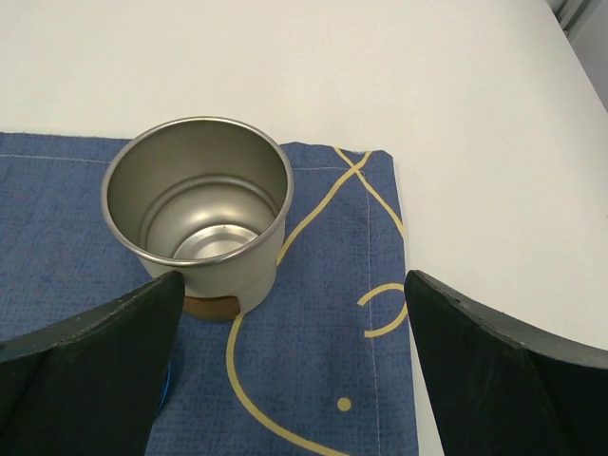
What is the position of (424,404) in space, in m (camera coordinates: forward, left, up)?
(0.192, -0.062, -0.090)

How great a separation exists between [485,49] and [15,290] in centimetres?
43.4

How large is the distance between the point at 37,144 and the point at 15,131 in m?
0.028

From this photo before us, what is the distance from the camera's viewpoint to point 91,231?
226mm

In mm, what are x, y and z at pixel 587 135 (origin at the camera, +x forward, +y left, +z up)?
(312, -241, 81)

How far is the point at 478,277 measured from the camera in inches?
9.14

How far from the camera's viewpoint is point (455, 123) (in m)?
0.306

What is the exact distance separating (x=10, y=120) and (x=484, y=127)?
367 millimetres

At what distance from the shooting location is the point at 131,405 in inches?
4.07

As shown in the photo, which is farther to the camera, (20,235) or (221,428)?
(20,235)

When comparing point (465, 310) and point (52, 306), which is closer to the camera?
point (465, 310)

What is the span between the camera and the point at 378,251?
0.233 meters

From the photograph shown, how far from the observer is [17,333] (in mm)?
193

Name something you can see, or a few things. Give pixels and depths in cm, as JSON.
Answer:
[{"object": "blue placemat", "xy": [332, 361], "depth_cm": 19.8}, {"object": "upright steel cup", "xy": [200, 203], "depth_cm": 19.5}]

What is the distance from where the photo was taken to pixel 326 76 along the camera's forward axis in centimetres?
32.4

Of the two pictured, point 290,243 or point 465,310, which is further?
point 290,243

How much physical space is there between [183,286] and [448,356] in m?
0.100

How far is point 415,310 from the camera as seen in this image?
0.141 metres
